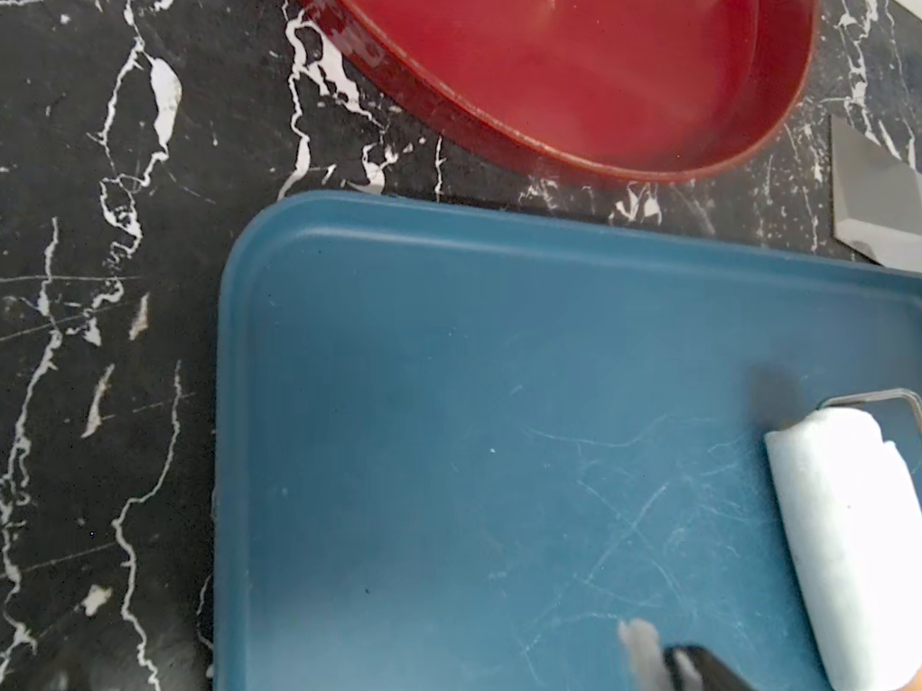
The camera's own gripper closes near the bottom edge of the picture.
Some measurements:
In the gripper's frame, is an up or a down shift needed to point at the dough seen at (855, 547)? down
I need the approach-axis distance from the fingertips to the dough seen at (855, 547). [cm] ~9.9 centimetres
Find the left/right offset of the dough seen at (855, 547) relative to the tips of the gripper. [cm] 17.2 centimetres right
